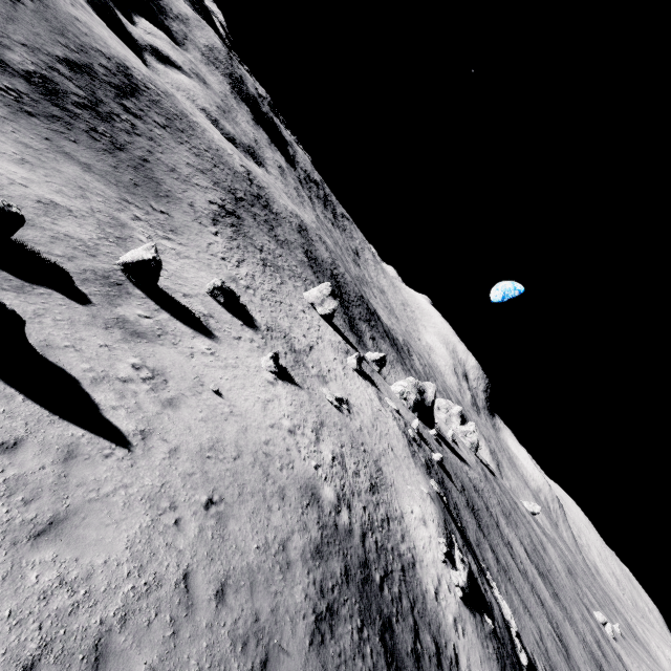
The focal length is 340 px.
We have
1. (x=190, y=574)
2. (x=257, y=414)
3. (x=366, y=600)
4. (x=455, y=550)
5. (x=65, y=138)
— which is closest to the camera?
(x=190, y=574)

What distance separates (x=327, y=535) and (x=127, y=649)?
8982mm

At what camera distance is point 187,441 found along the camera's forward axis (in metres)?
11.4

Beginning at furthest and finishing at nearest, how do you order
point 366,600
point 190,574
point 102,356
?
point 366,600 → point 102,356 → point 190,574

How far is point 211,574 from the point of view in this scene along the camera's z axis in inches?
333

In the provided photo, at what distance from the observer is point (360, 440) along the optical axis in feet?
88.3

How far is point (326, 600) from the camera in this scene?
11.4m

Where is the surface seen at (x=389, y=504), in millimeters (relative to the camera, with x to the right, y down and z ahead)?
(3621, 11355, 22500)

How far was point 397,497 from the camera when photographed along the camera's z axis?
2470 cm

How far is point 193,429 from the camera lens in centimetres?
1220

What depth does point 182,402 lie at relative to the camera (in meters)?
13.1

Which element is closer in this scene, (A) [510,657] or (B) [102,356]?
(B) [102,356]

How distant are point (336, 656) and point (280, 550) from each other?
3309mm

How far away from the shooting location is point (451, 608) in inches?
775

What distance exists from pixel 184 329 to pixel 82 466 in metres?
11.7

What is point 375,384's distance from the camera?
2007 inches

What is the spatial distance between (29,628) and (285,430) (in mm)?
13289

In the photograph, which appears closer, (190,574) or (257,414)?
(190,574)

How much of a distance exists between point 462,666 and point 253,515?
1563 cm

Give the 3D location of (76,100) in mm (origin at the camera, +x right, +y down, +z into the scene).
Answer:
(-23964, -21737, 30984)

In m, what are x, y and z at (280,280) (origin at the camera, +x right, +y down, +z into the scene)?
(-8.21, -8.21, 50.06)

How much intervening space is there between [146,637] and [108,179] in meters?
33.0

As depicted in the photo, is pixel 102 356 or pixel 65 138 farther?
pixel 65 138
